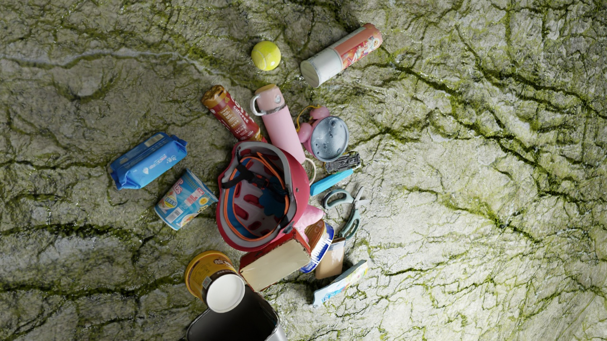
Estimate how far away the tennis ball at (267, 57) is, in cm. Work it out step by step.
Edges: (266, 40), (266, 71)
Real size across the line of sight ~ 6.8 cm
Apparent size = 71 - 40 = 31 px
Focal length ~ 440 px
Depth = focal length * real size / apparent size = 440 * 6.8 / 31 = 96.5 cm
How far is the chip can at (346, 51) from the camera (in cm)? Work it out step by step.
Edges: (304, 77), (380, 32)
Real size across the line of sight ~ 21.9 cm
Apparent size = sqrt((380 - 304)**2 + (77 - 32)**2) = 88 px
Depth = focal length * real size / apparent size = 440 * 21.9 / 88 = 109.5 cm
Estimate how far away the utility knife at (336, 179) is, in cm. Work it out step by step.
Edges: (310, 192), (359, 165)
Real size across the line of sight ~ 15.3 cm
Apparent size = sqrt((359 - 310)**2 + (192 - 165)**2) = 56 px
Depth = focal length * real size / apparent size = 440 * 15.3 / 56 = 120.2 cm
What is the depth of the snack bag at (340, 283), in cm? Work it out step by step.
Edges: (313, 302), (368, 265)
Real size across the line of sight ~ 19.1 cm
Apparent size = sqrt((368 - 313)**2 + (302 - 265)**2) = 66 px
Depth = focal length * real size / apparent size = 440 * 19.1 / 66 = 127.3 cm
